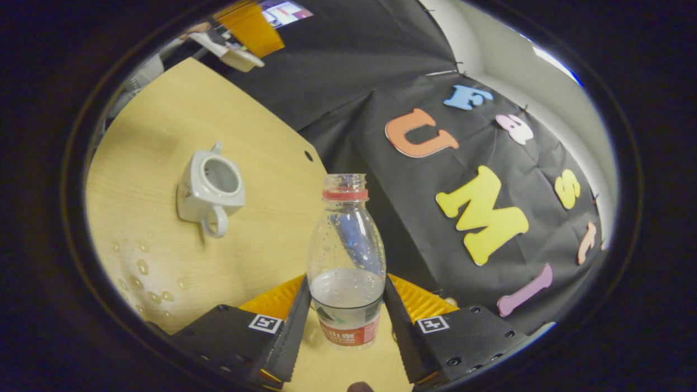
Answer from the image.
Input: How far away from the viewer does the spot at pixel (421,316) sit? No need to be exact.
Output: Approx. 7 cm
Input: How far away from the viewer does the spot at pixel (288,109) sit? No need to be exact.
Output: Approx. 88 cm
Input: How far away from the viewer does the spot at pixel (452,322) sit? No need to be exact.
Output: Approx. 6 cm
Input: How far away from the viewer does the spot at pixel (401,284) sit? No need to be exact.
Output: Approx. 12 cm
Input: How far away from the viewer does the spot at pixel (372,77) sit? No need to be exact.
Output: Approx. 80 cm
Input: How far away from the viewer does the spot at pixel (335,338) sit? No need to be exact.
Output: Approx. 11 cm
